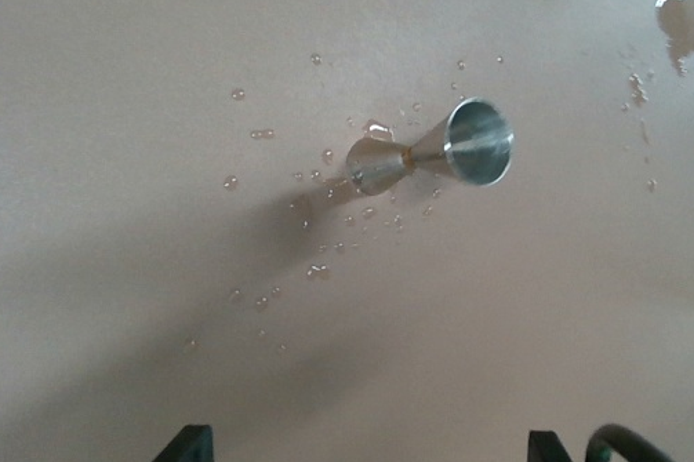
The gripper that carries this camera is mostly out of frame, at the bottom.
**Question:** From the wrist camera, does the jigger at column 433, row 152 show up left or right of the gripper?
**Answer:** Right, no doubt.

**Question:** Along the tool's pointing axis, how far past the tip is the jigger at column 433, row 152, in m?
**Answer:** Approx. 0.15m.

